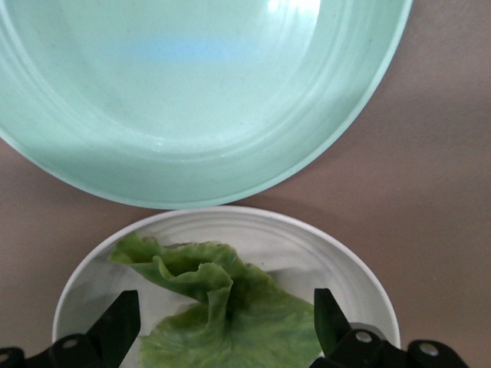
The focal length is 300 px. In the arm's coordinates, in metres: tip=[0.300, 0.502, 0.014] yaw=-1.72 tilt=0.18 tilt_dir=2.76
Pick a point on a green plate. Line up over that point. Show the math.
Green plate: pixel (164, 103)
Where the gripper would land: (227, 293)
Gap right in the picture ≈ -0.028 m
Gap up in the picture ≈ 0.101 m
Picture right, in the arm's axes = (cos(yaw), sin(yaw)) = (cos(-1.72), sin(-1.72)) = (-0.149, -0.989)
Picture up, in the arm's axes = (-sin(yaw), cos(yaw)) = (0.989, -0.149)
Move = gap right × picture right + gap up × picture up = -0.028 × (-0.149, -0.989) + 0.101 × (0.989, -0.149) = (0.104, 0.013) m
Goal = tip + move = (0.300, 0.502) + (0.104, 0.013) = (0.404, 0.515) m
Length of the move = √(0.104² + 0.013²) = 0.105 m
Lined up before moving (within 0.02 m)? 0.105 ≥ 0.02, so no
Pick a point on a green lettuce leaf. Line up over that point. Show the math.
Green lettuce leaf: pixel (246, 323)
Where the gripper would land: (227, 293)
Gap right in the picture ≈ 0.010 m
Gap up in the picture ≈ -0.018 m
Picture right, in the arm's axes = (cos(yaw), sin(yaw)) = (cos(-1.72), sin(-1.72)) = (-0.149, -0.989)
Picture up, in the arm's axes = (-sin(yaw), cos(yaw)) = (0.989, -0.149)
Move = gap right × picture right + gap up × picture up = 0.010 × (-0.149, -0.989) + (-0.018) × (0.989, -0.149) = (-0.019, -0.007) m
Goal = tip + move = (0.300, 0.502) + (-0.019, -0.007) = (0.281, 0.495) m
Length of the move = √((-0.019)² + (-0.007)²) = 0.02025 m
Lined up before moving (within 0.02 m)? 0.02025 ≥ 0.02, so no
